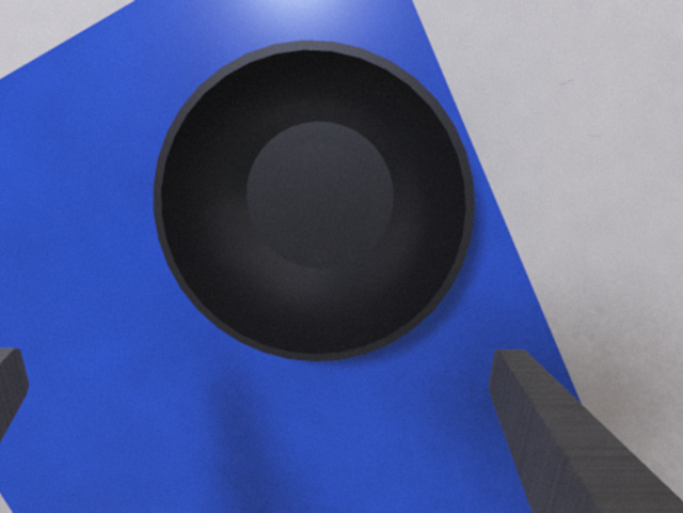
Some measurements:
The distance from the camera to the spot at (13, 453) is 27.8 cm.
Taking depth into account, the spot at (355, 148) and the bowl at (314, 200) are 2.7 cm apart.
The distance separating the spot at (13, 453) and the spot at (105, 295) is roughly 9.9 cm.
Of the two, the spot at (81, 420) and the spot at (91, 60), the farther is the spot at (81, 420).
